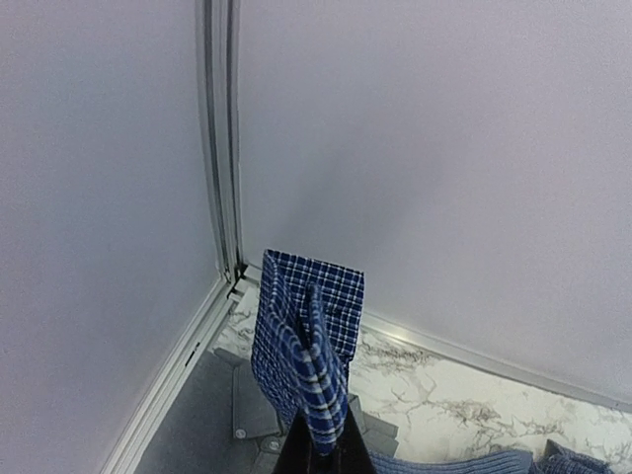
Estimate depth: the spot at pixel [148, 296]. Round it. 0.34 meters.
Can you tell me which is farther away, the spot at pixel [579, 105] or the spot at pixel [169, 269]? The spot at pixel [169, 269].
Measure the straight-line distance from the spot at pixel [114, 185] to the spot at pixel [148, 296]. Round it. 0.16 meters.
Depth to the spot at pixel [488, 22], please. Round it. 0.19 meters.
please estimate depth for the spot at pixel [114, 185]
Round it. 0.24 meters.
